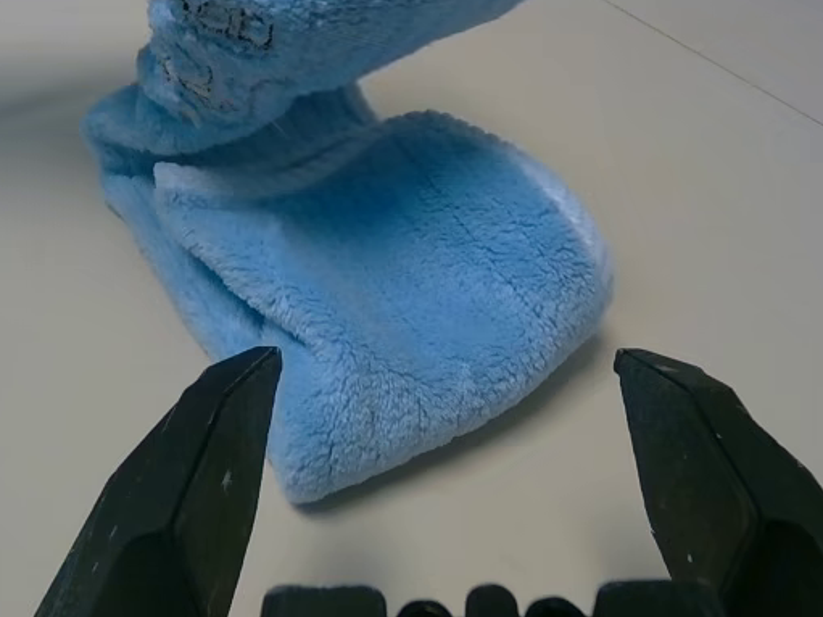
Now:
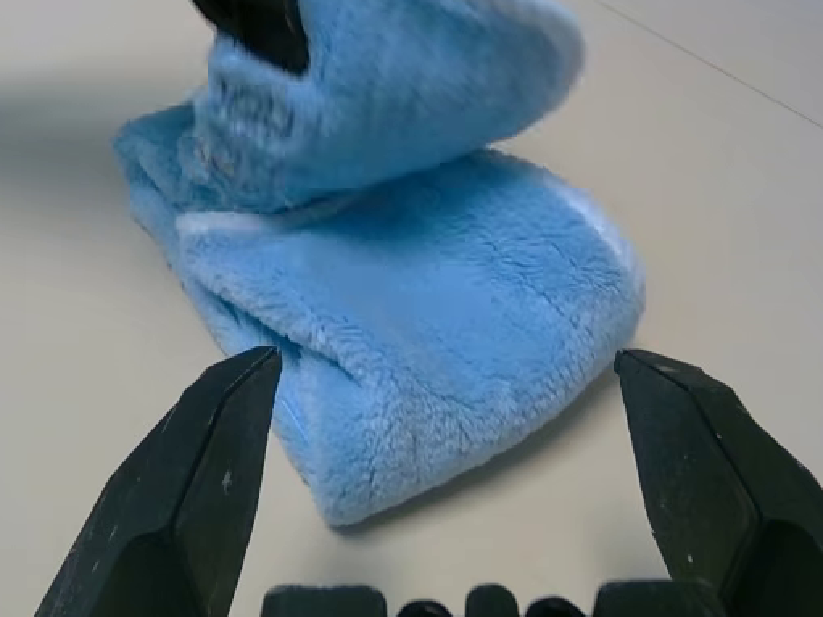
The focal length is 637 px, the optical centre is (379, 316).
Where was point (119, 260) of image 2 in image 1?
[94, 245]
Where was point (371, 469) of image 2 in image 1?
[329, 442]
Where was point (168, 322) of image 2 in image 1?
[140, 307]
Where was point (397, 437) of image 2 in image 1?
[354, 411]
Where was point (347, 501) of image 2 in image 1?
[306, 475]
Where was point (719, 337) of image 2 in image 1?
[682, 327]
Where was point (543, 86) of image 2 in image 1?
moved
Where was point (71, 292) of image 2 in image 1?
[45, 276]
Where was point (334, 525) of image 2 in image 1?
[295, 503]
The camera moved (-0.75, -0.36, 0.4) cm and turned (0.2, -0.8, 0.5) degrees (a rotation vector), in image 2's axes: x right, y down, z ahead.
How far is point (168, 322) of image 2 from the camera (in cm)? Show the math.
Match in image 1: (140, 307)
Lens distortion: small
With the camera's turn undone = (140, 307) rotated by (-0.2, 0.8, -0.5) degrees = (150, 311)
Parallax in x = 150 - 168 = -18 px
Pixels from centre = 150 - 379 = -229 px
Depth = (focal length * move right - pixels from centre * move ahead) / parallax = (637 * (-0.75) - (-229) * 0.4) / (-18) = (-477.75 - (-91.6)) / (-18) = -386.15 / (-18) = 21.5 cm
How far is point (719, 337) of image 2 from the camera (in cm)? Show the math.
Match in image 1: (682, 327)
Lens distortion: small
With the camera's turn undone = (682, 327) rotated by (-0.2, 0.8, -0.5) degrees = (693, 327)
Parallax in x = 693 - 719 = -26 px
Pixels from centre = 693 - 379 = 314 px
Depth = (focal length * move right - pixels from centre * move ahead) / parallax = (637 * (-0.75) - 314 * 0.4) / (-26) = (-477.75 - 125.6) / (-26) = -603.35 / (-26) = 23.2 cm
